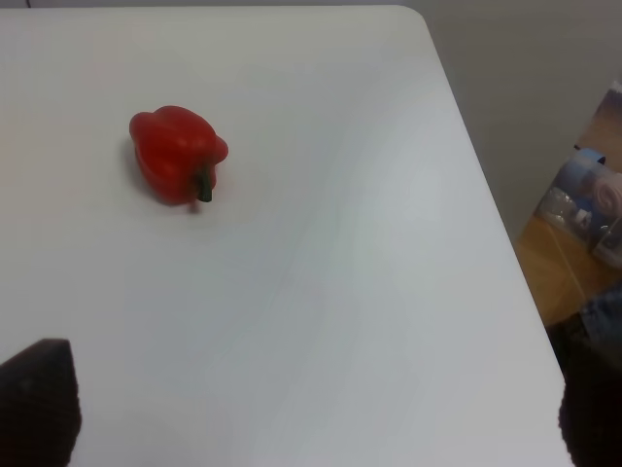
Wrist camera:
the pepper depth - 39.8 cm
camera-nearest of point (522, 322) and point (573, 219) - point (522, 322)
